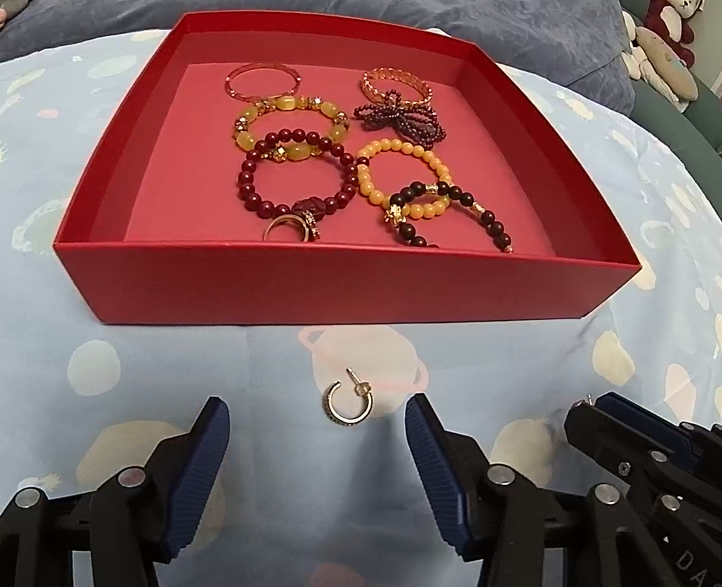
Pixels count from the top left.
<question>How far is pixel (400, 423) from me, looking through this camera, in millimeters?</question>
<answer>That's 137 mm.</answer>
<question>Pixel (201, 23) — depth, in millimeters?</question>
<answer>Depth: 219 mm.</answer>
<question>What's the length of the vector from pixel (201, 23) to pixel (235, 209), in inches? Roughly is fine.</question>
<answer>Somewhere around 7 in.</answer>
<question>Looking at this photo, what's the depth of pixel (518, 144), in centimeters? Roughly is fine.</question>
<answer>Estimated at 24 cm.</answer>
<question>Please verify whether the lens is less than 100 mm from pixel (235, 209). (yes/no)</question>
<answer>No.</answer>
